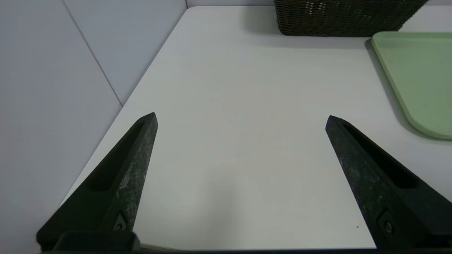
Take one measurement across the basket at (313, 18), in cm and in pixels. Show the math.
Actual span ≈ 23.7 cm
Opposite edges: (277, 18), (408, 18)
Apparent span = 408 - 277 = 131 px
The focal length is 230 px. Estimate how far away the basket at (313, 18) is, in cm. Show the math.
Distance = focal length · actual span / apparent span = 230 · 23.7 / 131 = 41.6 cm
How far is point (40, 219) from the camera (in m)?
0.25
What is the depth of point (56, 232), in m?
0.06
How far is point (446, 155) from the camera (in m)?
0.27
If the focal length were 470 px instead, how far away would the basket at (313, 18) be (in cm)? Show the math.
Distance = focal length · actual span / apparent span = 470 · 23.7 / 131 = 85.0 cm
